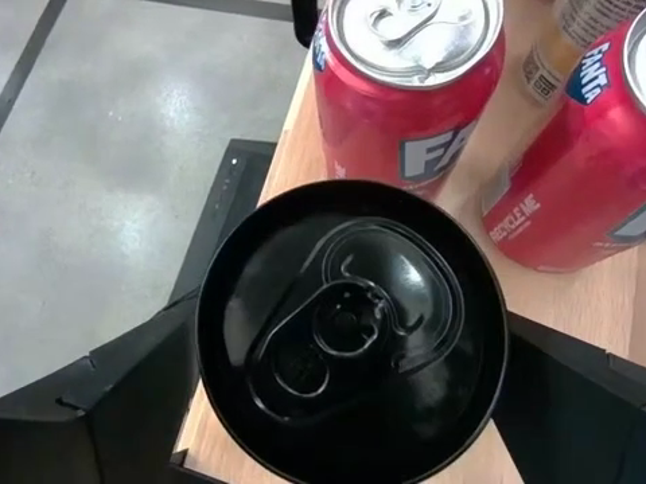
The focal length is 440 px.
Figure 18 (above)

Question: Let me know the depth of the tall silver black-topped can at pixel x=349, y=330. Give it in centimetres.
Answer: around 9.2cm

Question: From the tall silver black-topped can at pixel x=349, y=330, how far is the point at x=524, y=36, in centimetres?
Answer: around 25.6cm

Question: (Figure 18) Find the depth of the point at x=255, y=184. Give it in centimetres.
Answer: around 78.3cm

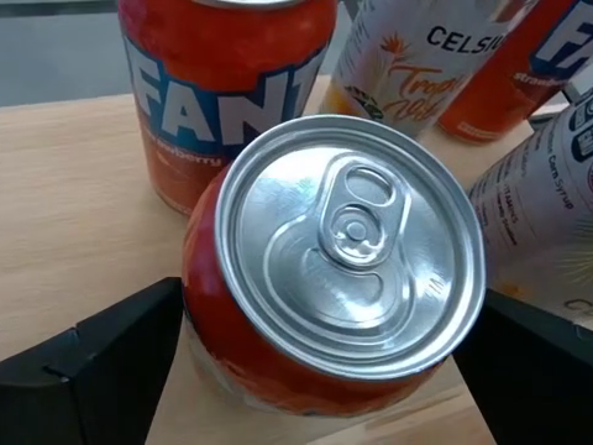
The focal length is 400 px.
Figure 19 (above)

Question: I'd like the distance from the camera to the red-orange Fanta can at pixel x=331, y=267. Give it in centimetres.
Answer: around 7.3cm

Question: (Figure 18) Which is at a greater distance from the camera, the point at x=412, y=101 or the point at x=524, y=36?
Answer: the point at x=524, y=36

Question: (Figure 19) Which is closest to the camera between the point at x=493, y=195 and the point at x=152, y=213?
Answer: the point at x=493, y=195

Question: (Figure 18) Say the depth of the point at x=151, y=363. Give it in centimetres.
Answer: around 7.5cm

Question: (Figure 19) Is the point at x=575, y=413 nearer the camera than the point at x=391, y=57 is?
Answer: yes

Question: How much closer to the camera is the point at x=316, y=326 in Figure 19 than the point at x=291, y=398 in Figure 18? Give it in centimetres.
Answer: 2.0cm

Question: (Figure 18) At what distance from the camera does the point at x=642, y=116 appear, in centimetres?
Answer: around 12.5cm

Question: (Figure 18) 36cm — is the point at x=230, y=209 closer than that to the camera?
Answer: no

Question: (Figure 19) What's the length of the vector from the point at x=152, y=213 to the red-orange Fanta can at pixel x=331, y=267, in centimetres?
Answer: around 14.5cm

